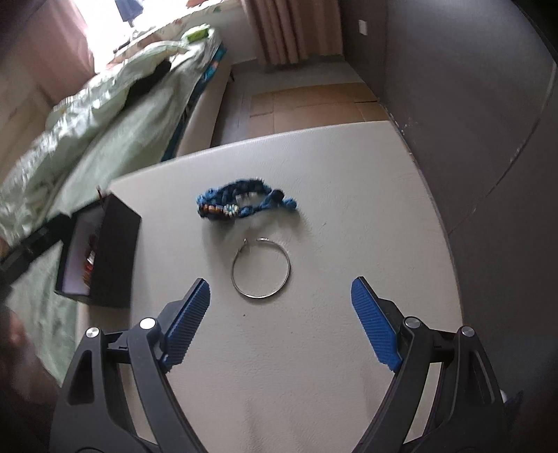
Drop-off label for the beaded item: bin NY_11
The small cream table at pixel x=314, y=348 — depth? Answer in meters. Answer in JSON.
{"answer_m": 0.138}

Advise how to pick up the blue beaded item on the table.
Grip the bundled strands gently and lift them together so that the beads don't snag or slip away.

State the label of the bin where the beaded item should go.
Bin NY_11

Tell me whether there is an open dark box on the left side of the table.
Yes, an open dark box sits at the left edge of the table.

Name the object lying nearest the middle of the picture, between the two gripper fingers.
It is a thin, dark ring-shaped band, like a bracelet or bangle.

